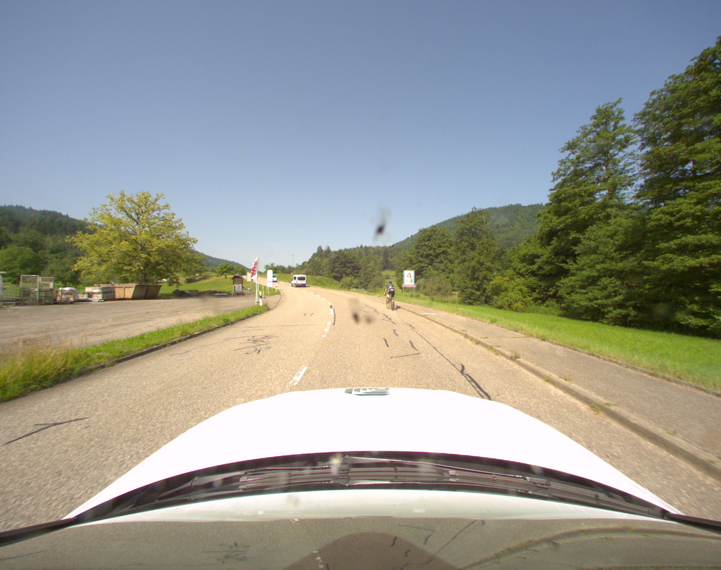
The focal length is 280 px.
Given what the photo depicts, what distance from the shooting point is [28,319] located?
12.0 metres

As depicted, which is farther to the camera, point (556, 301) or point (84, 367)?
point (556, 301)

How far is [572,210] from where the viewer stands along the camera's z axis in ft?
111

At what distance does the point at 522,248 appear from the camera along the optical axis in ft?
126

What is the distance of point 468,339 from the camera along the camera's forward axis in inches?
290

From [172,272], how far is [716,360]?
39.8 meters

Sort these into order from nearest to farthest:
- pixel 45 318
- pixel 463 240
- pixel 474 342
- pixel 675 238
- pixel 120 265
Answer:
pixel 474 342 < pixel 45 318 < pixel 675 238 < pixel 120 265 < pixel 463 240

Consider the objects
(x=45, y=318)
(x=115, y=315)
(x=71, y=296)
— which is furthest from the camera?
(x=71, y=296)

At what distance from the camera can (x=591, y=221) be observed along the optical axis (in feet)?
91.8

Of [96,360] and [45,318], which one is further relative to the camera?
[45,318]

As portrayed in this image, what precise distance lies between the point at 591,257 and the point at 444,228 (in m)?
51.9

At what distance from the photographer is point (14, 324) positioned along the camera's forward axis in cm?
1060

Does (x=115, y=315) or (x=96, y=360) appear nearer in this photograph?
(x=96, y=360)

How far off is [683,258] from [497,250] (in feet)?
96.9

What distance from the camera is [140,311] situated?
628 inches

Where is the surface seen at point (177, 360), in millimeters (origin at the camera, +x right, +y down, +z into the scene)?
(-3983, 1617, 6093)

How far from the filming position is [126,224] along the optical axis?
26534mm

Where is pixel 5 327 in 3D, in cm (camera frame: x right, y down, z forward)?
(-1252, 149, 991)

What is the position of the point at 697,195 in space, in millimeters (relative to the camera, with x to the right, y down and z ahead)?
(19659, -5166, 15785)

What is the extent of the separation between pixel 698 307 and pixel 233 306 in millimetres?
30857

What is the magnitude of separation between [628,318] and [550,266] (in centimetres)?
1216

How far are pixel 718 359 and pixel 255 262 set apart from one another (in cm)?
4138

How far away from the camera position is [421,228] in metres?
75.6
